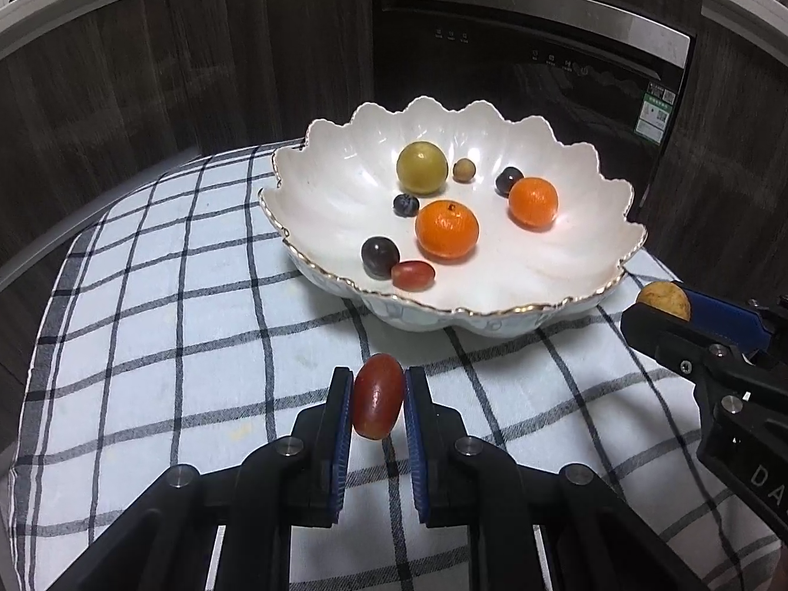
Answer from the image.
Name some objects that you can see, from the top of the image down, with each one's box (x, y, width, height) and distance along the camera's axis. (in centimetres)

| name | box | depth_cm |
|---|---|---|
| white scalloped bowl | [259, 97, 387, 241] | 31.4 |
| green round fruit | [397, 141, 51, 54] | 30.9 |
| dark purple grape | [496, 166, 28, 31] | 31.8 |
| dark purple grape | [393, 194, 27, 23] | 30.2 |
| dark purple grape | [361, 236, 39, 44] | 24.7 |

